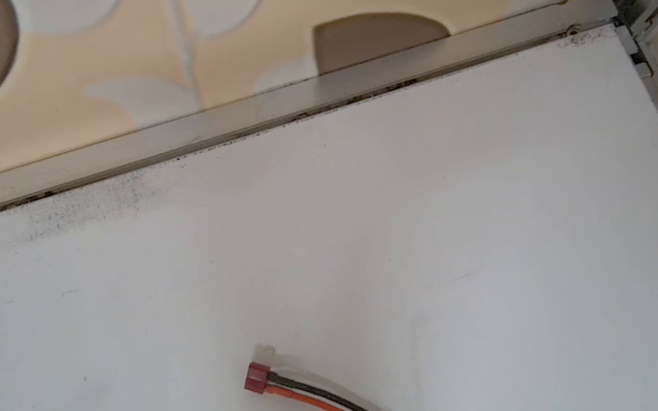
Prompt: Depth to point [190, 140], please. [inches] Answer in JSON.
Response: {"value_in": 11.8}

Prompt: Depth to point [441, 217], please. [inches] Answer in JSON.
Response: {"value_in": 11.0}

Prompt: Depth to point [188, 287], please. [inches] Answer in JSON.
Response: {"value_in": 10.1}

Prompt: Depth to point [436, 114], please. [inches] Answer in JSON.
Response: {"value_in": 11.9}

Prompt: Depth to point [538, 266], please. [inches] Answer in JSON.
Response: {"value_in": 10.7}

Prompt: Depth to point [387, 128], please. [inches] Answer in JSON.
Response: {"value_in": 11.7}

